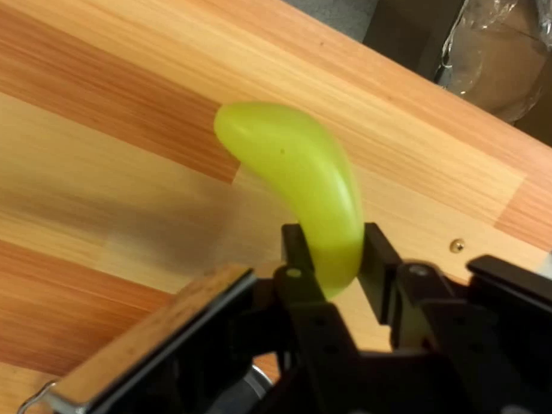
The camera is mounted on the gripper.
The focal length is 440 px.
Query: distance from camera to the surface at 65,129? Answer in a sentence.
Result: The depth is 17.6 cm.
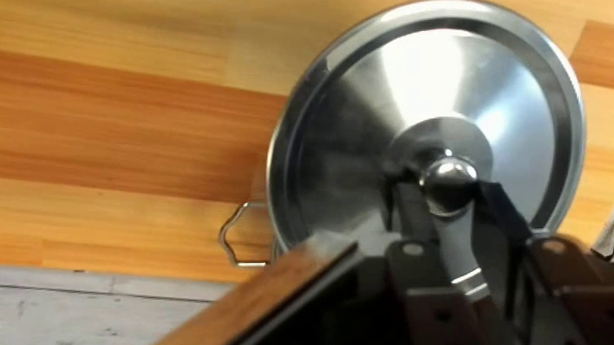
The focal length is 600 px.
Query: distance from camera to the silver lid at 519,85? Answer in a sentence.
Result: The depth is 17.8 cm.
